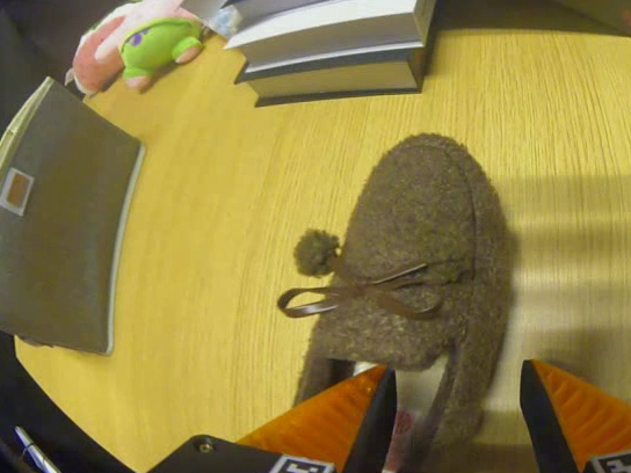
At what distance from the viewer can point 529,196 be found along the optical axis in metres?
0.199

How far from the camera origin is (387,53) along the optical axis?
24.6 cm

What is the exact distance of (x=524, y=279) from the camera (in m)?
0.184

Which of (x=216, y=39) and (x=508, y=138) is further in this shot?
(x=216, y=39)

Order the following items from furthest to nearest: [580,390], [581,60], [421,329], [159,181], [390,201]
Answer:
[159,181], [581,60], [390,201], [421,329], [580,390]

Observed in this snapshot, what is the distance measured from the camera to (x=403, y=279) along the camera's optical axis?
159mm

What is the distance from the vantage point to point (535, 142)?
0.210m

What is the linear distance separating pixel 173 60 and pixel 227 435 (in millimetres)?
544

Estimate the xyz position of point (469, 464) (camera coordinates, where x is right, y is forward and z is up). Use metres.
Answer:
(0.068, 0.162, -0.146)

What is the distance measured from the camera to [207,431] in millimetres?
254

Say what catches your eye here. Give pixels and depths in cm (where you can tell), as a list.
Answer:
- brown fuzzy shoe (419, 249): 16.0 cm
- grey storage box (56, 232)

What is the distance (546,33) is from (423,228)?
0.256 meters

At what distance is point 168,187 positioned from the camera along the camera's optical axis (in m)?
0.375

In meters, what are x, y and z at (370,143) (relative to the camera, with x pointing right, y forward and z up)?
(0.038, 0.272, 0.079)

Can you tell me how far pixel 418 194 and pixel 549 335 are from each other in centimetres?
11.1

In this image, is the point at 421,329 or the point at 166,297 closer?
the point at 421,329

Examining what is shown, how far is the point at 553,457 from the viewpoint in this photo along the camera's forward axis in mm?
69

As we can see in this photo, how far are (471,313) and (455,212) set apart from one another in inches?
2.07
